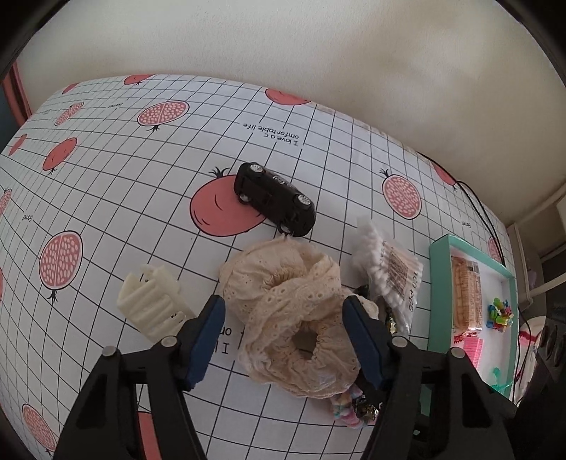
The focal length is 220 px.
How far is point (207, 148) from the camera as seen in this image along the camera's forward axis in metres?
0.197

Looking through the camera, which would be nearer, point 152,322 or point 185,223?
point 152,322

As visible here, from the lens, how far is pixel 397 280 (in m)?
0.143

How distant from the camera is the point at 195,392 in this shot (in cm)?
11.4

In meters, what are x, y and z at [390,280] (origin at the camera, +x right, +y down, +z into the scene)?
(0.075, 0.026, 0.137)

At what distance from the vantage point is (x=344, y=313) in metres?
0.106

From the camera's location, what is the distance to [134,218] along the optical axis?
0.502 feet

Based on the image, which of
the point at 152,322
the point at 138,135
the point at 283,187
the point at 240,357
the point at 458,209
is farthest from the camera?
the point at 458,209

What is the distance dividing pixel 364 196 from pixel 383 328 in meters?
0.161

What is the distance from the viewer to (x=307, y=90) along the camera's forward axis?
317mm

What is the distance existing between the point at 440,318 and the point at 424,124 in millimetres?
335

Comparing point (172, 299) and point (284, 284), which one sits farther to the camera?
point (284, 284)

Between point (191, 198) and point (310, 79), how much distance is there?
0.301 metres

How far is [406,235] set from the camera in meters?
0.206

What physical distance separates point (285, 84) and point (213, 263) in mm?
343

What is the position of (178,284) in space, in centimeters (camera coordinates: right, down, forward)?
(-7.5, 3.0, 14.2)

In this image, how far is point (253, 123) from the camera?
22.5cm

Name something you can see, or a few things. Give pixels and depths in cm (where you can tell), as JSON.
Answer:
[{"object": "black cable", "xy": [484, 217]}, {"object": "black toy car", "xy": [275, 198], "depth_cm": 15.8}, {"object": "cream lace scrunchies", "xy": [293, 318]}, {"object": "tablecloth", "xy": [106, 148]}]
